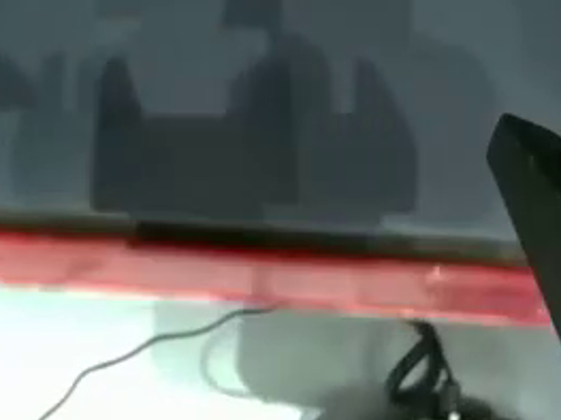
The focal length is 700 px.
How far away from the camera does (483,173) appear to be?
0.244 m

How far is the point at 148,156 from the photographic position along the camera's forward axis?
0.236m

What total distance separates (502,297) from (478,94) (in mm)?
67

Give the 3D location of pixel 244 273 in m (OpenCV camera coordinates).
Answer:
(-0.013, 0.021, 0.240)

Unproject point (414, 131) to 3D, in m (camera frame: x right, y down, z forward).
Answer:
(0.044, -0.027, 0.243)

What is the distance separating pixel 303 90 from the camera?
241mm

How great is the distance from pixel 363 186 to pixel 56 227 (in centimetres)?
10.4

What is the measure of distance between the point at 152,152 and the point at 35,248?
5.2cm

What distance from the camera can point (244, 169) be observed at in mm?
238

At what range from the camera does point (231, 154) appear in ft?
0.780

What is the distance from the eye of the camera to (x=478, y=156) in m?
0.244

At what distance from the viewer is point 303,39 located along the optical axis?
242 millimetres

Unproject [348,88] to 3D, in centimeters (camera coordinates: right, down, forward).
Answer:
(2.2, -4.1, 24.2)

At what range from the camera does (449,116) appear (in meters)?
0.244

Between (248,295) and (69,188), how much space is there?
0.233 ft

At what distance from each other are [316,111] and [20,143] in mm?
102

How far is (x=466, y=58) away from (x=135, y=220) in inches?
4.88

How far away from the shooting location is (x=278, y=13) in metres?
0.242
